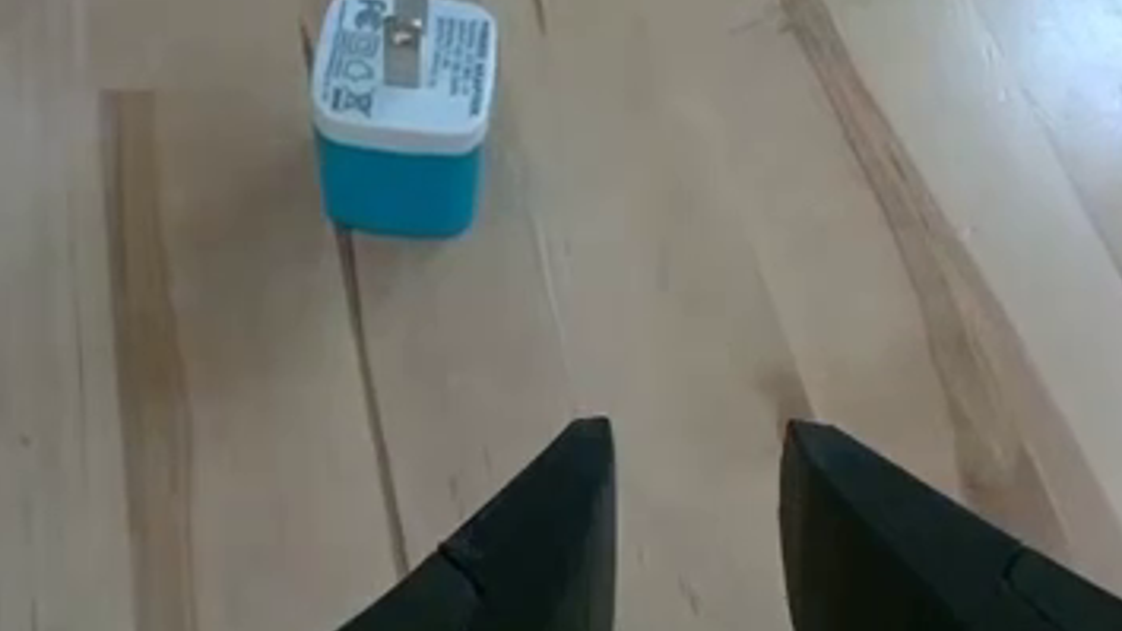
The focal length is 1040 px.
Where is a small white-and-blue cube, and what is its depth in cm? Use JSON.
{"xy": [404, 112], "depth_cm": 18.5}
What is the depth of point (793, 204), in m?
0.238
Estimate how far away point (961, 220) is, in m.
0.245
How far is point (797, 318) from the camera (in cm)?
22.4
